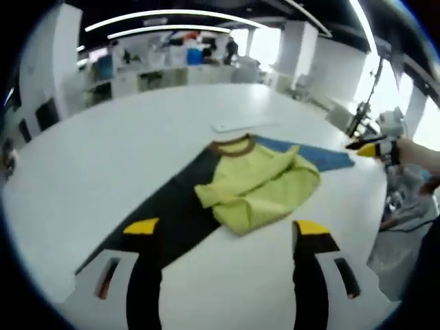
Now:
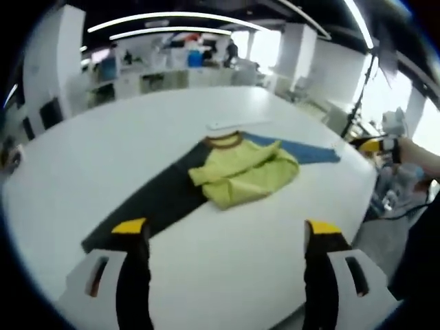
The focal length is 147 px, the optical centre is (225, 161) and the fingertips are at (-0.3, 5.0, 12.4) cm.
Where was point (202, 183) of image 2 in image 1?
[213, 205]
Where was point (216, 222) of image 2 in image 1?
[232, 252]
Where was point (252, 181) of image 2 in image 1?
[271, 197]
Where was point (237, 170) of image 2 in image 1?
[253, 184]
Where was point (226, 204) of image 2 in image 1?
[244, 230]
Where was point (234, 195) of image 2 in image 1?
[254, 219]
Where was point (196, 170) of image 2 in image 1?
[204, 188]
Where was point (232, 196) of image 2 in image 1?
[251, 220]
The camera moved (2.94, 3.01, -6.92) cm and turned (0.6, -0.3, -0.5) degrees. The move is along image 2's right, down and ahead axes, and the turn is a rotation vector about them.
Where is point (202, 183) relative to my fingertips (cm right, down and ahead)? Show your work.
Same point in image 1: (213, 205)
Lens distortion: small
Corrected for the turn = (213, 205) rotated by (-0.6, 0.3, 0.5) degrees = (213, 207)
Shift in y = 207 − 183 = 24 px
Pixels from centre = 207 − 161 = 46 px
Depth = (focal length × move down − pixels from centre × move ahead) / shift = (147 × 3.01 − 46 × (-6.92)) / 24 = (442.47 − (-318.32)) / 24 = 760.79 / 24 = 31.7 cm
Right of the camera ≈ -4.9 cm
Down from the camera ≈ 4.9 cm
Offset = (right, down, depth) − fingertips = (-4.9, 4.9, 31.7) − (-0.3, 5.0, 12.4) = (-4.6, -0.1, 19.3) cm
If I closed now, would that point be between the fingertips? no
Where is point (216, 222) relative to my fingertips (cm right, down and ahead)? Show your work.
Same point in image 1: (232, 252)
Lens distortion: too large to triangulate
Estimated depth ≈ 27.6 cm
Right of the camera ≈ -1.8 cm
Down from the camera ≈ 12.2 cm
Offset = (right, down, depth) − fingertips = (-1.8, 12.2, 27.6) − (-0.3, 5.0, 12.4) = (-1.5, 7.2, 15.2) cm
If I closed now, would that point be between the fingertips? no
